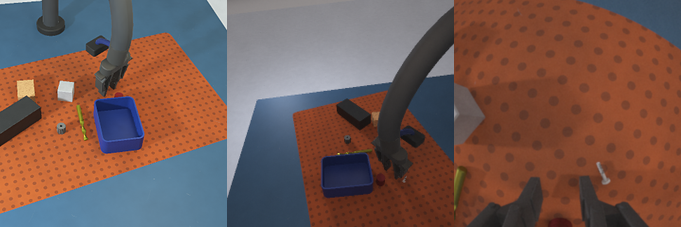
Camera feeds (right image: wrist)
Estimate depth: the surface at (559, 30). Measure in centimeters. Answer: Close to 12cm.
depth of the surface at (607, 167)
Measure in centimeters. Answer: Its depth is about 11cm.
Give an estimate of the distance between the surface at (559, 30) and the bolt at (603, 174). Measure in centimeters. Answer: approx 14cm
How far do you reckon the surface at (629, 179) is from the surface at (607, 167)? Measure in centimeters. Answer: Approximately 3cm.
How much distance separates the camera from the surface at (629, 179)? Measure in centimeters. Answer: I'd say 11cm.
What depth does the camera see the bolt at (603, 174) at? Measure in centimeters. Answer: 11cm from the camera.
